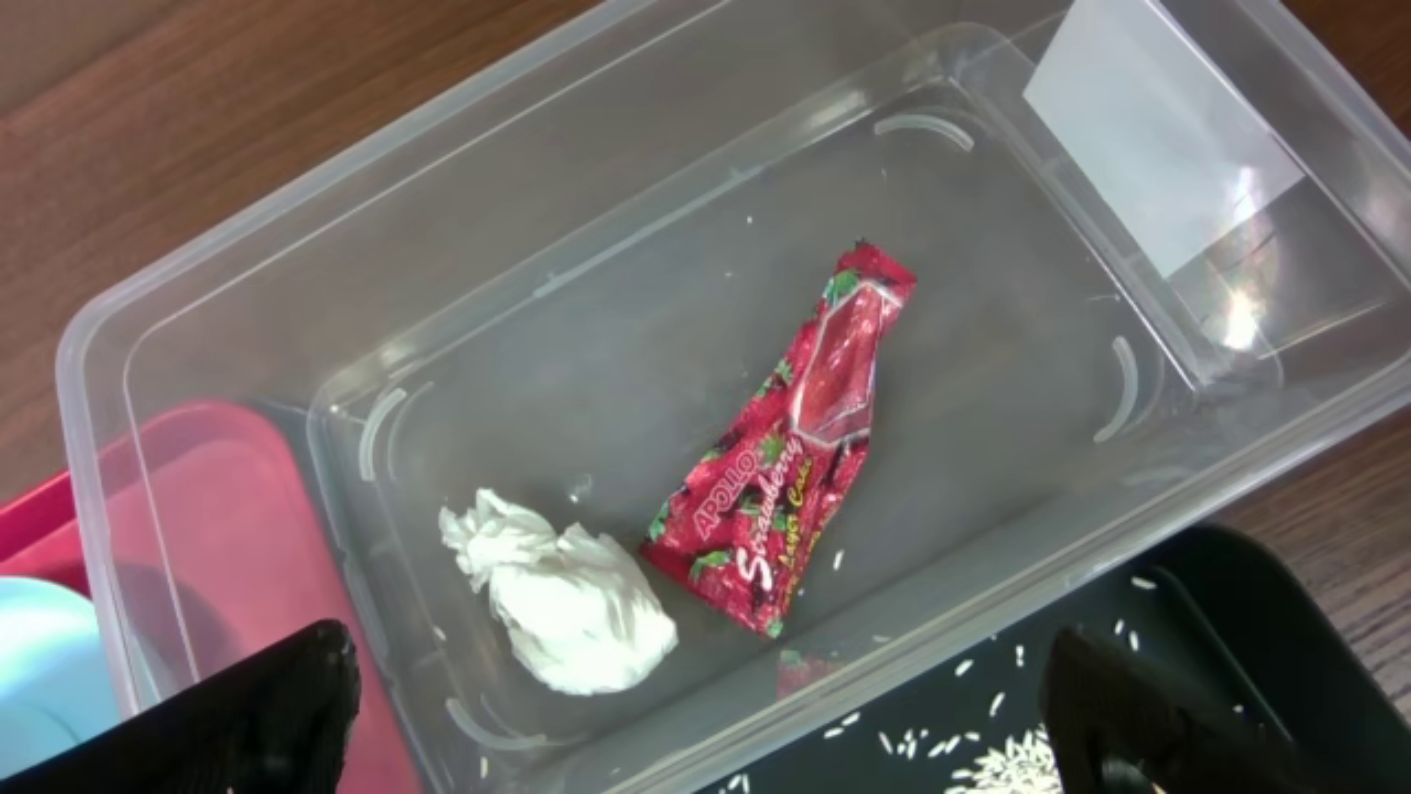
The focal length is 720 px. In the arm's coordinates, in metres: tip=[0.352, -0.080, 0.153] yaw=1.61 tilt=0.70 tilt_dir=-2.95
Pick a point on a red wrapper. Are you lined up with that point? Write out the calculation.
Red wrapper: pixel (737, 528)
Going straight down, the gripper lands at: (760, 617)
Offset right in the picture ≈ -0.007 m
Offset up in the picture ≈ 0.029 m
Picture right, in the arm's axes = (cos(yaw), sin(yaw)) = (cos(1.61), sin(1.61)) = (-0.039, 0.999)
Picture up, in the arm's axes = (-sin(yaw), cos(yaw)) = (-0.999, -0.039)
Move = offset right × picture right + offset up × picture up = -0.007 × (-0.039, 0.999) + 0.029 × (-0.999, -0.039) = (-0.029, -0.008) m
New position = tip + move = (0.352, -0.080) + (-0.029, -0.008) = (0.323, -0.088) m
Distance to move = √((-0.029)² + (-0.008)²) = 0.030 m
Lined up (within 0.02 m)? 0.030 ≥ 0.02, so no
